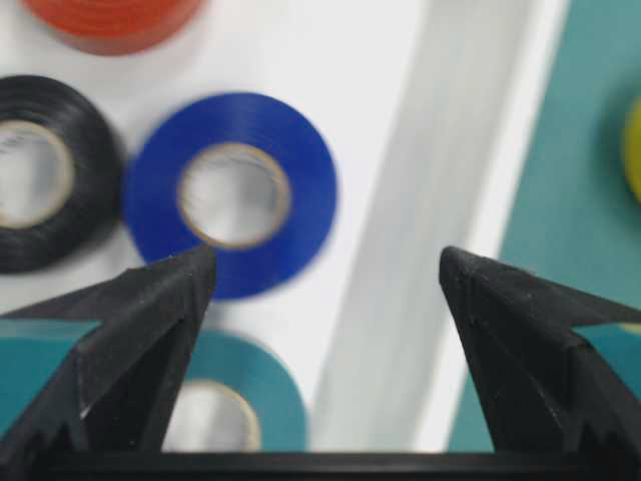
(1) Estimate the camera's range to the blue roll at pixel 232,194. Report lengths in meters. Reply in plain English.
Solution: The range from the camera to the blue roll at pixel 232,194 is 0.232 m.
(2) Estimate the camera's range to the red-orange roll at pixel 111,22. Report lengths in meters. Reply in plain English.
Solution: The range from the camera to the red-orange roll at pixel 111,22 is 0.219 m.
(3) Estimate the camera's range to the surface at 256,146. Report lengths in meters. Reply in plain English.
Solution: The range from the camera to the surface at 256,146 is 0.216 m.
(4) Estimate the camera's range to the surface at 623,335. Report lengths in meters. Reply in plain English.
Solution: The range from the camera to the surface at 623,335 is 0.098 m.
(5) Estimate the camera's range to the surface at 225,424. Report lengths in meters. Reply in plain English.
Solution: The range from the camera to the surface at 225,424 is 0.224 m.
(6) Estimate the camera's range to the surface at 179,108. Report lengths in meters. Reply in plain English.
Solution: The range from the camera to the surface at 179,108 is 0.215 m.
